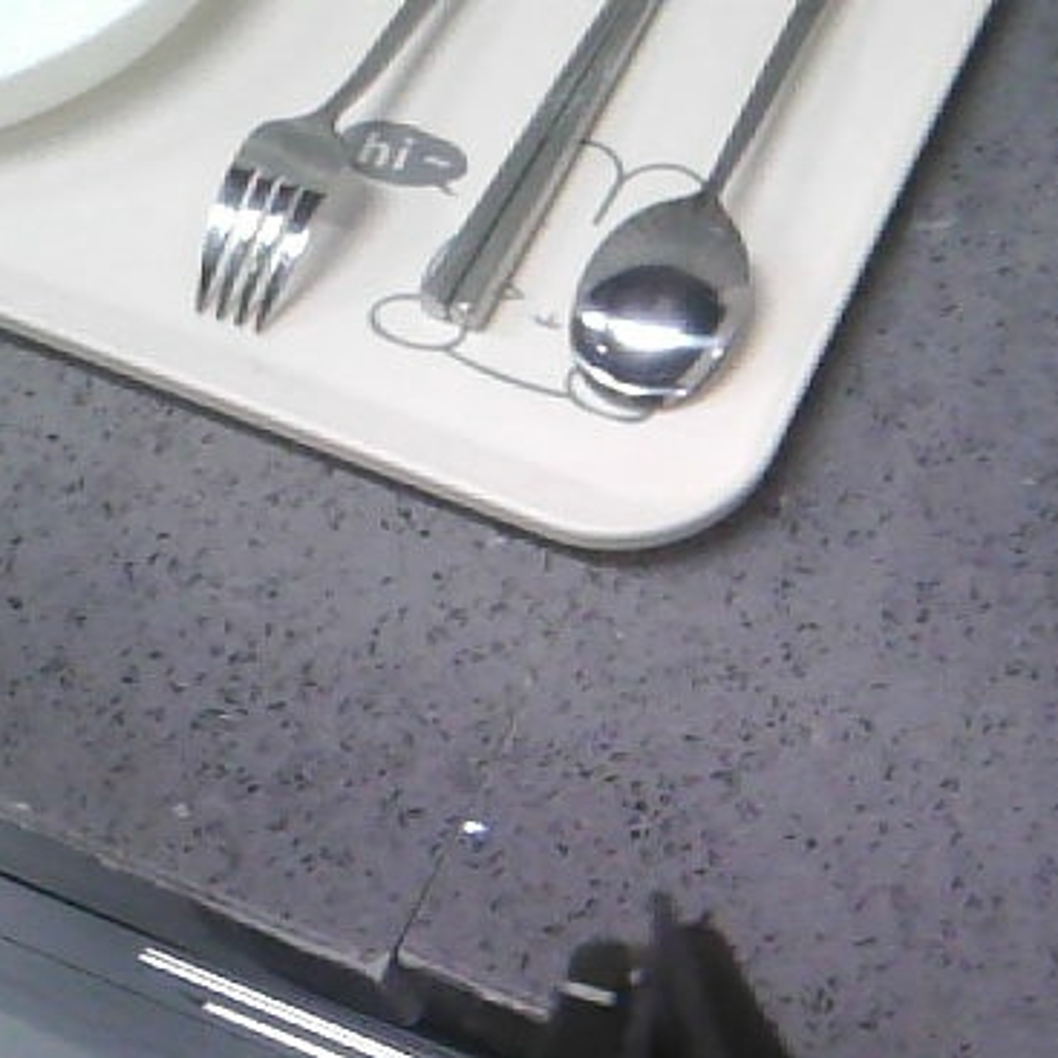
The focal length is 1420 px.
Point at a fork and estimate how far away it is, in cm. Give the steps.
Position in the image: (289, 159)
Opposite edges: (261, 125), (345, 170)
Size in pixels = sqrt((345 - 261)**2 + (170 - 125)**2) = 95 px
Physical size ~ 2.1 cm
Depth = focal length * physical size / size in pixels = 1420 * 2.1 / 95 = 31.4 cm
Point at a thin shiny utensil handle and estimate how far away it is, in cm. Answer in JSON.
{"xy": [462, 286], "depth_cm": 30.8}
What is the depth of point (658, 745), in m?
0.266
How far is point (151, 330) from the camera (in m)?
0.309
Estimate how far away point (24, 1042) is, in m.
1.052
